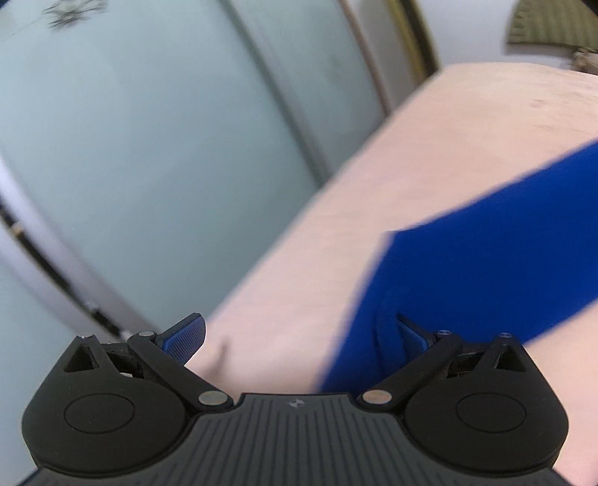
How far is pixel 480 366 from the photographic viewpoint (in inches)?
2.67

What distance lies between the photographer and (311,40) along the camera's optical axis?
31.40 inches

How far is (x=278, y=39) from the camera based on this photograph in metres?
0.67

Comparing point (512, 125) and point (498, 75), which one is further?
point (498, 75)

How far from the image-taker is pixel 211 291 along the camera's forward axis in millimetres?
645

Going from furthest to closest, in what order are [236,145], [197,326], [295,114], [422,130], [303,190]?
[303,190], [295,114], [236,145], [422,130], [197,326]

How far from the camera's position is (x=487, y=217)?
0.545 ft

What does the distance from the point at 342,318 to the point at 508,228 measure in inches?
5.17

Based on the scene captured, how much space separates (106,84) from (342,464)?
632 millimetres

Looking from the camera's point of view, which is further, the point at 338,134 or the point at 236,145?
the point at 338,134

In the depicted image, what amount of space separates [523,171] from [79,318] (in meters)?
0.69

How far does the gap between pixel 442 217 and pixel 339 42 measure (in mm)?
1174

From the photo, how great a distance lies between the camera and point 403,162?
0.852ft

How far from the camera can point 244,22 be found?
1.808ft

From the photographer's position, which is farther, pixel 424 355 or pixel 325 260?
pixel 325 260

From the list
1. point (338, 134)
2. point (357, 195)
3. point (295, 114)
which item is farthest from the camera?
point (338, 134)

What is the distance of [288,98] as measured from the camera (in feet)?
2.31

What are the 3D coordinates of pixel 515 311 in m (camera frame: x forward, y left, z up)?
(0.115, -0.119, -0.034)

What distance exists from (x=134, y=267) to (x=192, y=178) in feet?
0.75

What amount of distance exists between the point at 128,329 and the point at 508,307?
1.994ft

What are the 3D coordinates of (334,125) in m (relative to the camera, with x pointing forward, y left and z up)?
(0.942, -0.137, 0.450)

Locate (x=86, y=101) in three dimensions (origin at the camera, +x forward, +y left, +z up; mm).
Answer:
(362, 402, 282)

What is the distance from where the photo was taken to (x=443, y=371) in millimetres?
75
